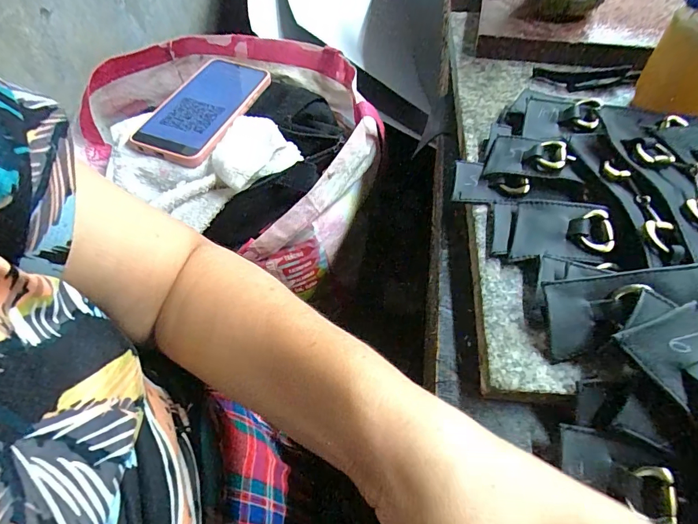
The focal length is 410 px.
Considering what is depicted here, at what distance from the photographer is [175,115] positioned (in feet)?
1.39

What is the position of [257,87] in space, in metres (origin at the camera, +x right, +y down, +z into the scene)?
(-0.105, -0.201, 0.468)

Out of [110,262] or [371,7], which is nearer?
[110,262]

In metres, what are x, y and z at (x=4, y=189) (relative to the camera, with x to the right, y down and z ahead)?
(-0.148, -0.031, 0.175)

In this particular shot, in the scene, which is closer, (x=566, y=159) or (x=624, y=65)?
(x=566, y=159)

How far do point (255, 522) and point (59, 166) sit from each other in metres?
0.24

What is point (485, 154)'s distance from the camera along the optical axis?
29.2cm

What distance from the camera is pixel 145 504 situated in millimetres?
215

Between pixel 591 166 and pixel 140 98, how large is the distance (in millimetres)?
525

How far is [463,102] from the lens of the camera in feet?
1.13

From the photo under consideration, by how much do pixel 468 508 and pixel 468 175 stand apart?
21.4 cm

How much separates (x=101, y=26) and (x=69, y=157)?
21.38 inches

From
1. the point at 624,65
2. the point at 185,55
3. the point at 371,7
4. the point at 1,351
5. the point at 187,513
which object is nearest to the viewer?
the point at 1,351

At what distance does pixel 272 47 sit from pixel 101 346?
44.2 cm

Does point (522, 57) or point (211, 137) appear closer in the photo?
point (522, 57)

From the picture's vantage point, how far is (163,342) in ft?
0.90

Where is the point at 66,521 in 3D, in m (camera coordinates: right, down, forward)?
(-0.121, 0.111, 0.175)

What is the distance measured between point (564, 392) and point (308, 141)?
0.32 meters

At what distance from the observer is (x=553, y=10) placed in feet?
1.18

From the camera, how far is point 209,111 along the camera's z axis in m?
0.43

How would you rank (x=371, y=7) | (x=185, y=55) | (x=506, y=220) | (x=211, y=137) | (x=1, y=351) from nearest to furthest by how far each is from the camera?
(x=1, y=351) < (x=506, y=220) < (x=211, y=137) < (x=185, y=55) < (x=371, y=7)

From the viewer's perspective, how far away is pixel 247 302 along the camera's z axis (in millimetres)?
235

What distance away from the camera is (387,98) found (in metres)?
0.82
